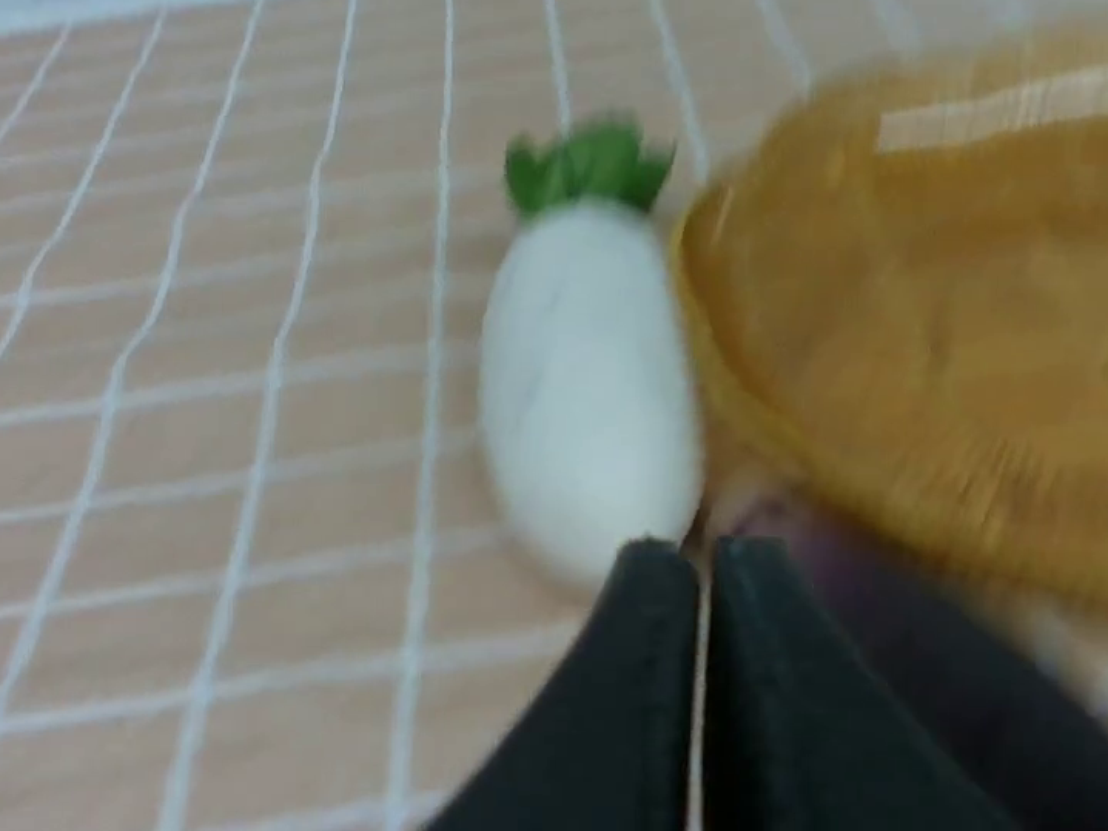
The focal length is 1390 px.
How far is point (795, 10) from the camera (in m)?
0.62
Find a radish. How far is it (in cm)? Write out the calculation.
Pixel: (586, 381)
Edges: (479, 366), (684, 346)
Span in the image = sqrt((684 - 479)**2 + (366 - 346)**2) = 206 px
Real span ~ 5.1 cm
Depth = focal length * real span / span in the image = 1390 * 5.1 / 206 = 34.4 cm
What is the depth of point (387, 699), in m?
0.32
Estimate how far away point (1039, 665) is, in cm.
26.6
